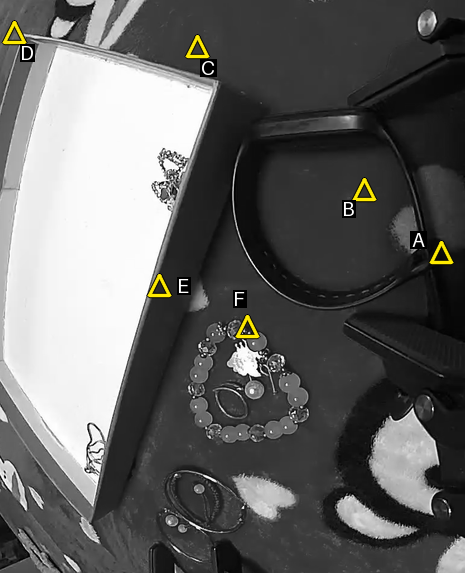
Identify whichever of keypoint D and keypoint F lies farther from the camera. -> My answer is keypoint D.
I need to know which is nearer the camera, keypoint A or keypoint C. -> Keypoint A is closest.
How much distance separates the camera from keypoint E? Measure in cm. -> About 13.2 centimeters from the camera.
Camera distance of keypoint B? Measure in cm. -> I'd say 11.4 centimeters.
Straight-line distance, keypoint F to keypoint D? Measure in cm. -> It's about 34.9 centimeters.
